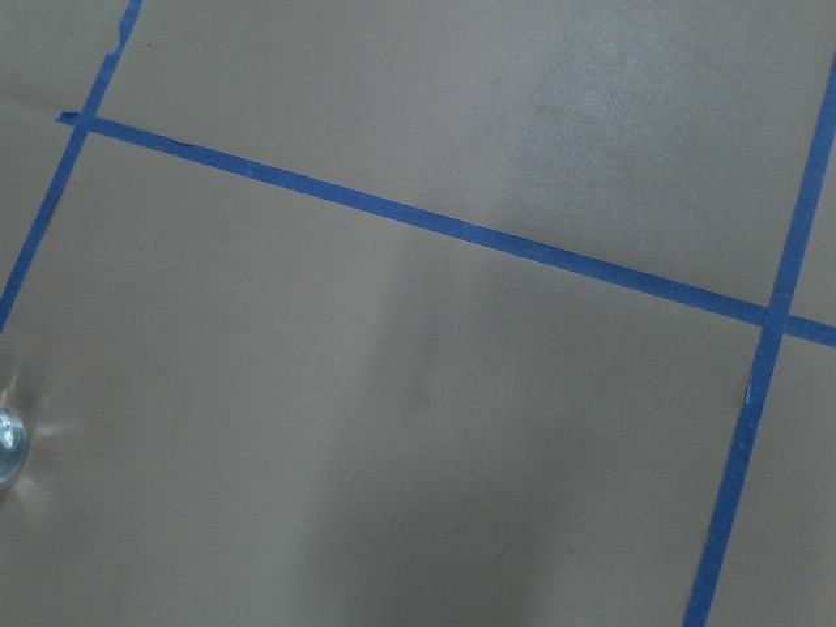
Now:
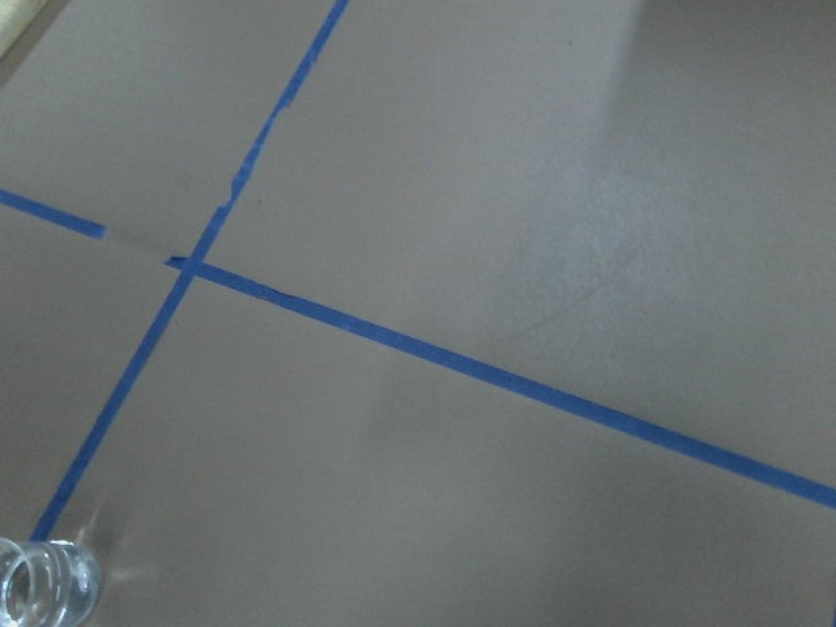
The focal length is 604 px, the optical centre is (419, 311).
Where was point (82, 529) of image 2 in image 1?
[5, 391]
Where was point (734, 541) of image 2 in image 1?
[642, 360]
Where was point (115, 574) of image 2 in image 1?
[41, 429]
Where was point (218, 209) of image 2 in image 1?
[107, 57]
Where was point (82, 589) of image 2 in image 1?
[8, 447]
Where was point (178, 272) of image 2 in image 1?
[71, 128]
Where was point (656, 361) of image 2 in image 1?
[570, 187]
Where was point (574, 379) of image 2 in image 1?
[485, 212]
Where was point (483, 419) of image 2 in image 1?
[394, 259]
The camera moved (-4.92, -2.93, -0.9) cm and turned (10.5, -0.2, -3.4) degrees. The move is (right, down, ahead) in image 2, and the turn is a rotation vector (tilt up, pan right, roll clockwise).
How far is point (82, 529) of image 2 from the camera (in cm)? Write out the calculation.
Same point in image 1: (5, 391)
Lens distortion: small
Corrected for the turn = (5, 391) rotated by (-10.5, 0.2, 3.4) degrees = (-15, 481)
Disparity in x = -15 − 82 = -97 px
Pixels from centre = -15 − 419 = -434 px
Depth = (focal length × move right − pixels from centre × move ahead) / disparity = (604 × (-4.92) − (-434) × (-0.9)) / (-97) = (-2971.68 − 390.6) / (-97) = -3362.28 / (-97) = 34.7 cm
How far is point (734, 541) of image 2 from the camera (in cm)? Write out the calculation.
Same point in image 1: (642, 360)
Lens distortion: small
Corrected for the turn = (642, 360) rotated by (-10.5, 0.2, 3.4) degrees = (645, 488)
Disparity in x = 645 − 734 = -89 px
Pixels from centre = 645 − 419 = 226 px
Depth = (focal length × move right − pixels from centre × move ahead) / disparity = (604 × (-4.92) − 226 × (-0.9)) / (-89) = (-2971.68 − (-203.4)) / (-89) = -2768.28 / (-89) = 31.1 cm
